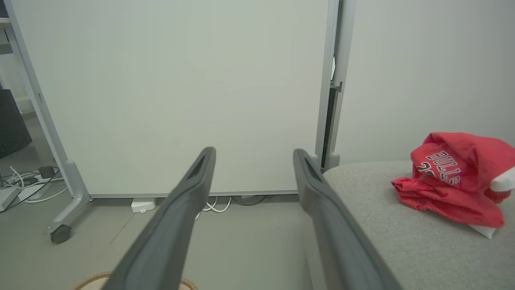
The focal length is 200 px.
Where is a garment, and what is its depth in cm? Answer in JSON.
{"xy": [460, 159], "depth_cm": 26.3}
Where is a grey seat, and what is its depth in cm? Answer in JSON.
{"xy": [439, 255], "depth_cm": 22.8}
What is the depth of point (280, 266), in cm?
59.7
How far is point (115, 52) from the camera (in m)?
0.593
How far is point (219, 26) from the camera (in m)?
0.568
